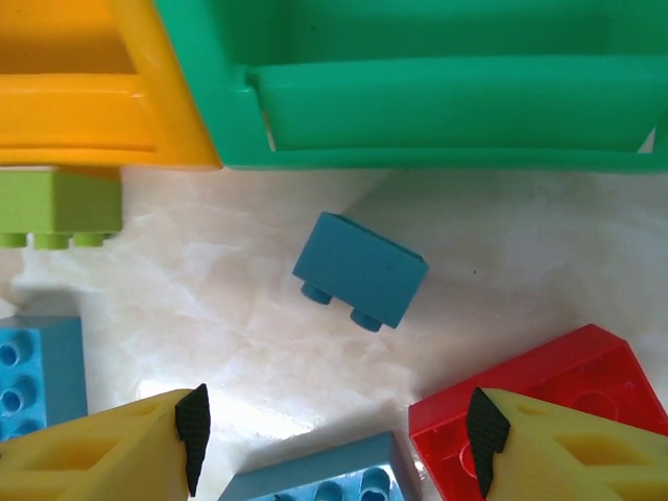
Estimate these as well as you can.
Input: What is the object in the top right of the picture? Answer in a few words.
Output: A green plastic bin
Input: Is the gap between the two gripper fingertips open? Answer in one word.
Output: Yes
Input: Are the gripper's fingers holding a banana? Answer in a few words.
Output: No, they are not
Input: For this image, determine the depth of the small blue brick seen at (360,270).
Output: Roughly 0.108 m from the viewpoint.
